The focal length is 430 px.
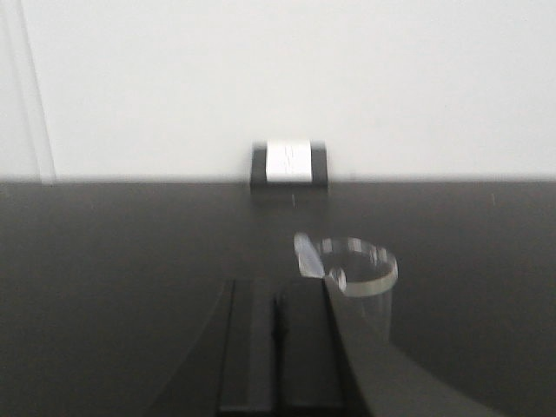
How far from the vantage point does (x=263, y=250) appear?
0.576 metres

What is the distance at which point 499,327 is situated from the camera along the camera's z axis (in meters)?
0.410

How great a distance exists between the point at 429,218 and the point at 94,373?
1.672 ft

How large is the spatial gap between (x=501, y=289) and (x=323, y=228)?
25.0 centimetres

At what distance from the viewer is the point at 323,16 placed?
790mm

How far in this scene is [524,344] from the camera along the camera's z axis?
0.386 meters

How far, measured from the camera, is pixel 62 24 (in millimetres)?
813

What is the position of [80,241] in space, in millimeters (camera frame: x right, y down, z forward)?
(-279, 67, 613)

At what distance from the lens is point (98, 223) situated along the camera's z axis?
2.217 feet

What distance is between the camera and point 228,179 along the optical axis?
89.1 cm

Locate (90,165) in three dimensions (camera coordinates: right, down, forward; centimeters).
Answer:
(-38.8, -6.1, 89.9)

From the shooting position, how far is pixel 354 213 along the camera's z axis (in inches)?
27.64

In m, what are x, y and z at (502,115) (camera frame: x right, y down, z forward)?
(0.430, -0.151, 0.831)

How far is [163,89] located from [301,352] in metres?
0.824

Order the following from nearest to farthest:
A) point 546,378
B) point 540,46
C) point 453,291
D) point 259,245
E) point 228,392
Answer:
point 228,392 < point 546,378 < point 453,291 < point 259,245 < point 540,46

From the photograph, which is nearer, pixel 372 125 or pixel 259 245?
pixel 259 245

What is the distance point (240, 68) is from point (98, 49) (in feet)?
0.889

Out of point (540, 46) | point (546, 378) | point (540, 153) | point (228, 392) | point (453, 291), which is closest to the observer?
point (228, 392)

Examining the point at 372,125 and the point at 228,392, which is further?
the point at 372,125

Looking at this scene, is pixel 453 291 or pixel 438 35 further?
pixel 438 35

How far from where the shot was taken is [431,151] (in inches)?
33.81

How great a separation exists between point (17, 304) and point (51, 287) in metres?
0.039

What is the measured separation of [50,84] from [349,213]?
0.631m
